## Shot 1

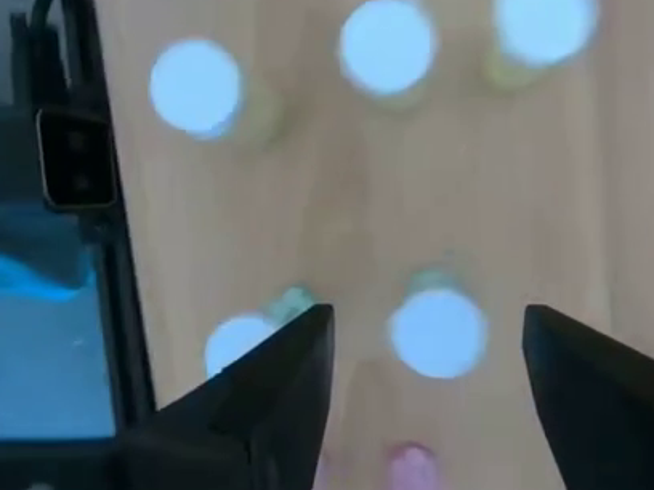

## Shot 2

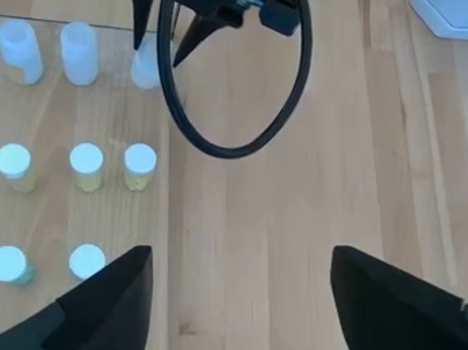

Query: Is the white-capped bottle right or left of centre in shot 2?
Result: left
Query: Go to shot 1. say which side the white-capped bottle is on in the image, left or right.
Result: right
